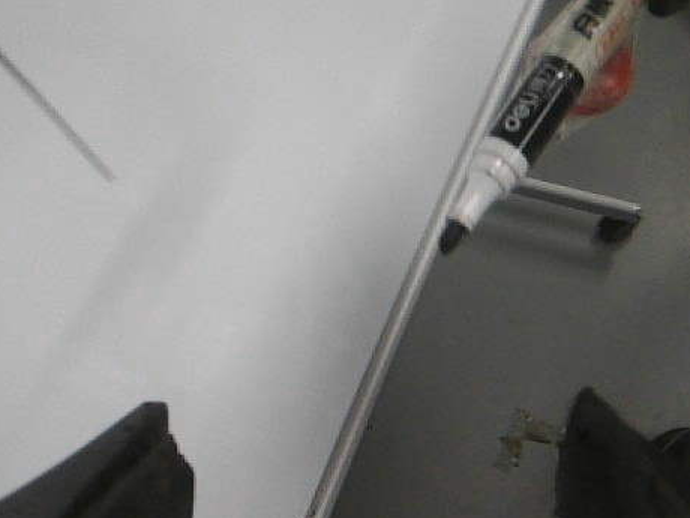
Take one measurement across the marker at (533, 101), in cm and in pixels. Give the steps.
Actual size ≈ 1.4 cm
Edges: (516, 89), (562, 122)
Apparent size = √((562 − 516)² + (122 − 89)²) = 57 px
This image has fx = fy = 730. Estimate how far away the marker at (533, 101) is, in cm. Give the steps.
Distance from the camera = focal length × actual size ÷ apparent size = 730 × 1.4 ÷ 57 = 17.9 cm
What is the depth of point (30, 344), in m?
0.321
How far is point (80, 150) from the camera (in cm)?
33.5
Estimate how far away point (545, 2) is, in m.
0.591
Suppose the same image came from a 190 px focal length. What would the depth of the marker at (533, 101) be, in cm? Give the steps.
Distance from the camera = focal length × actual size ÷ apparent size = 190 × 1.4 ÷ 57 = 4.7 cm
